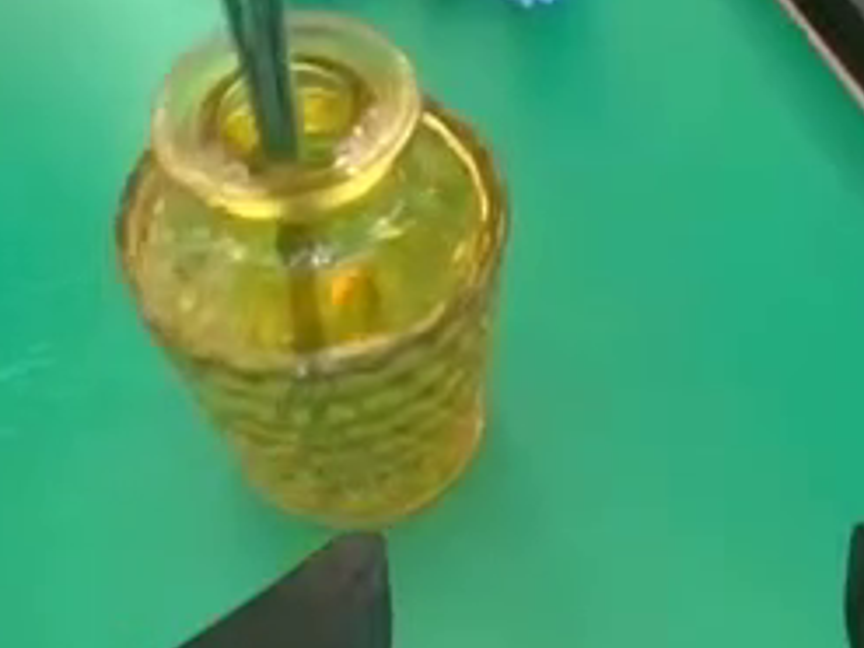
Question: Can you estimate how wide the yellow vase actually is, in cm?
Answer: 6.7 cm

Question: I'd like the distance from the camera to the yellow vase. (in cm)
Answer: 18.9 cm

